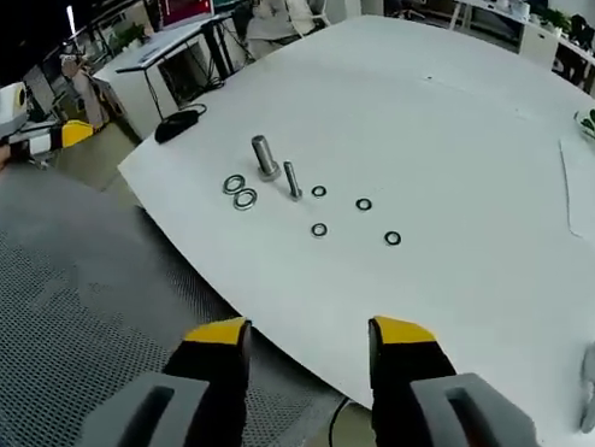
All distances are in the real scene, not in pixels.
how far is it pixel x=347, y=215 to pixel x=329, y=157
105 millimeters.
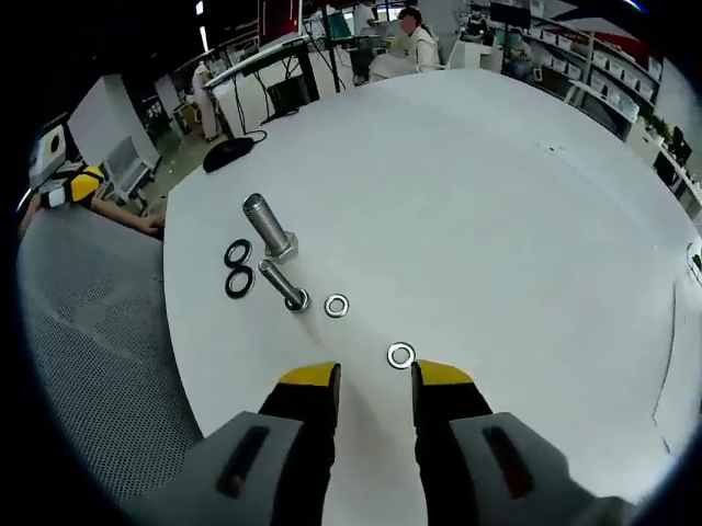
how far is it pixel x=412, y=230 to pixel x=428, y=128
216 millimeters.
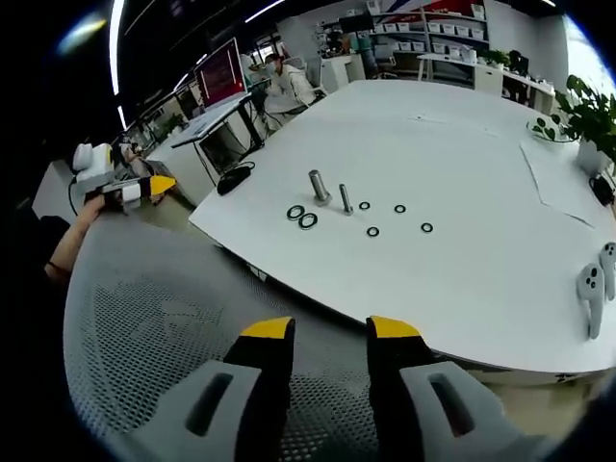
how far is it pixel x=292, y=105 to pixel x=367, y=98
1712 millimeters.
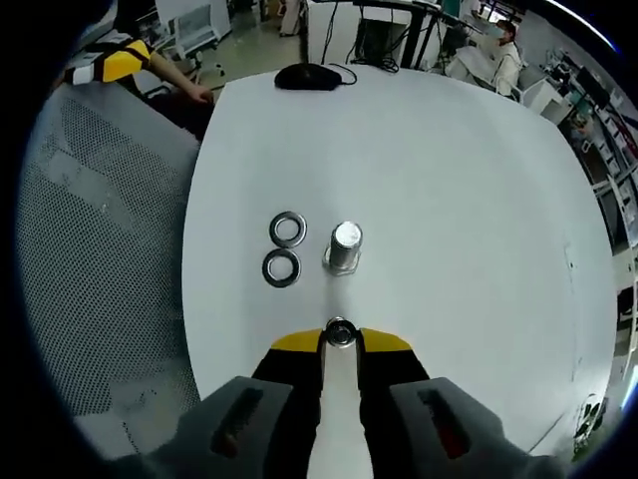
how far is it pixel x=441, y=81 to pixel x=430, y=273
441 millimeters.
